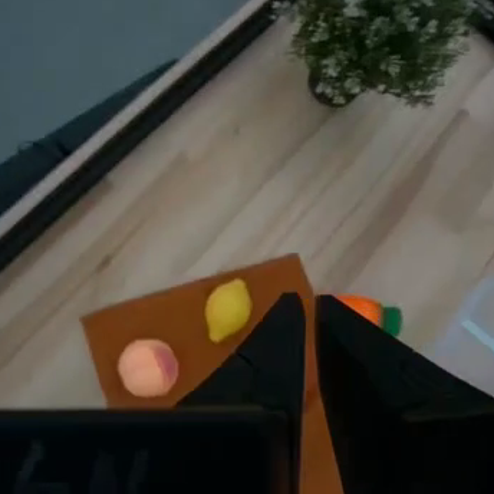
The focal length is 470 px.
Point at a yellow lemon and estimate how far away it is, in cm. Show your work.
Position in the image: (229, 305)
Opposite edges: (224, 284), (232, 333)
Size in pixels = √((232 − 224)² + (333 − 284)²) = 50 px
Real size ≈ 4.8 cm
Depth = focal length × real size ÷ size in pixels = 470 × 4.8 ÷ 50 = 45.1 cm
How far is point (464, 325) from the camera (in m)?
0.526
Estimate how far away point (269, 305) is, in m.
0.487
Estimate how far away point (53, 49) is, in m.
1.392
